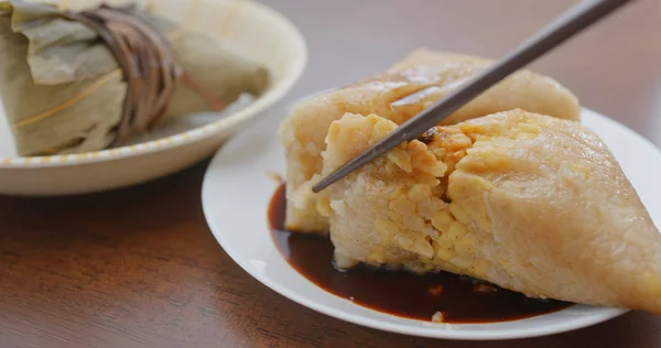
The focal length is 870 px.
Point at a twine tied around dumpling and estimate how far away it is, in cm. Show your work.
Position in the image: (140, 67)
Edge pixels: (105, 6), (165, 112)
Apparent size = √((165 - 105)² + (112 - 6)²) = 122 px
Actual size ≈ 4.8 cm
Distance = focal length · actual size / apparent size = 870 · 4.8 / 122 = 34.2 cm
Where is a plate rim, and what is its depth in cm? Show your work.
Position in the image: (396, 326)
Edge pixels: (220, 247), (630, 310)
Apparent size = √((630 - 220)² + (310 - 247)²) = 415 px
Actual size ≈ 10.9 cm
Distance = focal length · actual size / apparent size = 870 · 10.9 / 415 = 22.9 cm
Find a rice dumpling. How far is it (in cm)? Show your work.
Position in the image: (399, 108)
Edge pixels: (286, 152), (549, 77)
Apparent size = √((549 - 286)² + (152 - 77)²) = 273 px
Actual size ≈ 8.8 cm
Distance = focal length · actual size / apparent size = 870 · 8.8 / 273 = 28.0 cm
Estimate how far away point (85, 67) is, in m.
0.320
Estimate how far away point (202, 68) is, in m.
0.363
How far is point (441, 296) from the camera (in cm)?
25.3
